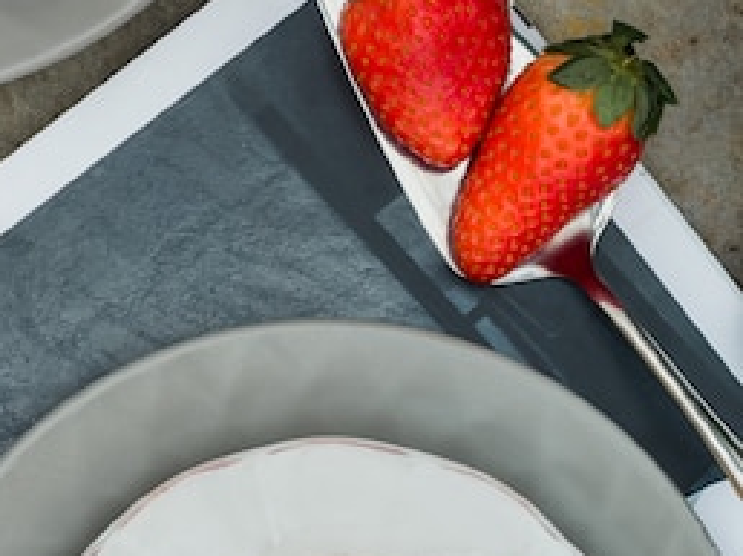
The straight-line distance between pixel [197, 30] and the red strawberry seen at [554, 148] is 10 cm.
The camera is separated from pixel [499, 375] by 89 cm.
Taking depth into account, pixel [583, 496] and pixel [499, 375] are 4 cm apart.
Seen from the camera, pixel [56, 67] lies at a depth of 93 cm.
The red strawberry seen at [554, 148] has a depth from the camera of 88 cm.
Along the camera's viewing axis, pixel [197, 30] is 92 cm out.
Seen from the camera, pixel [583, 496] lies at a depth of 89 cm.
